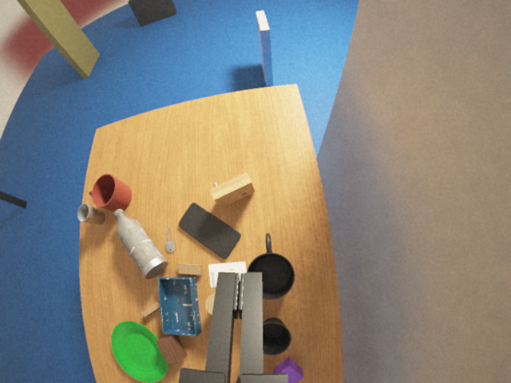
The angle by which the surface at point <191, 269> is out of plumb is 89°.
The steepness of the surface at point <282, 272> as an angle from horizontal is 0°.
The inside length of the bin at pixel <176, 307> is 13.1 cm.
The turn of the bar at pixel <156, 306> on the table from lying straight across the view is 38°.
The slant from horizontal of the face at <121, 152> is 0°.
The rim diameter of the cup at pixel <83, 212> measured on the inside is 4.9 cm.
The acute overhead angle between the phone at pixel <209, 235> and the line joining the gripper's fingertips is 32°.
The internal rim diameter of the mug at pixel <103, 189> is 8.7 cm.
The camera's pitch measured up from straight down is 18°.
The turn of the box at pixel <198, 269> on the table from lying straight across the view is 0°.
